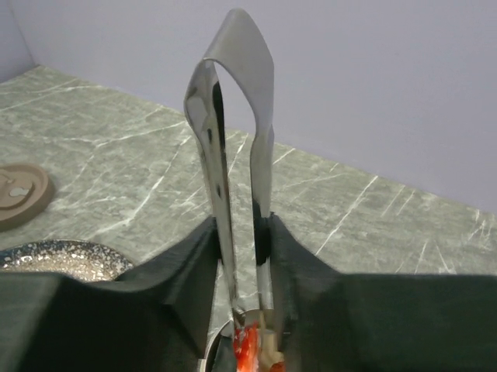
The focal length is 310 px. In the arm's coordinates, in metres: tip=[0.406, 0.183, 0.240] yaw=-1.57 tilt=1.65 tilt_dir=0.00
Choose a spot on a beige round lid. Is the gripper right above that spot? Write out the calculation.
Beige round lid: at (26, 186)
Where the gripper would land: (238, 358)
Error right in the image ≈ -0.311 m
Error up in the image ≈ 0.206 m
Image right, in the arm's axes = (cos(yaw), sin(yaw)) = (cos(-1.57), sin(-1.57)) = (0.001, -1.000)
Image up, in the arm's axes = (-sin(yaw), cos(yaw)) = (1.000, 0.001)
Move = error right × image right + error up × image up = -0.311 × (0.001, -1.000) + 0.206 × (1.000, 0.001) = (0.206, 0.311) m
Target = tip + move = (0.406, 0.183) + (0.206, 0.311) = (0.612, 0.494) m
Distance to move = √(0.206² + 0.311²) = 0.373 m
Lined up (within 0.02 m)? 0.373 ≥ 0.02, so no
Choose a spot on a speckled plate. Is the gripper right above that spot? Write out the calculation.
Speckled plate: at (88, 261)
Where the gripper would land: (238, 358)
Error right in the image ≈ -0.184 m
Error up in the image ≈ 0.096 m
Image right, in the arm's axes = (cos(yaw), sin(yaw)) = (cos(-1.57), sin(-1.57)) = (0.001, -1.000)
Image up, in the arm's axes = (-sin(yaw), cos(yaw)) = (1.000, 0.001)
Move = error right × image right + error up × image up = -0.184 × (0.001, -1.000) + 0.096 × (1.000, 0.001) = (0.096, 0.184) m
Target = tip + move = (0.406, 0.183) + (0.096, 0.184) = (0.502, 0.367) m
Distance to move = √(0.096² + 0.184²) = 0.208 m
Lined up (within 0.02 m)? 0.208 ≥ 0.02, so no
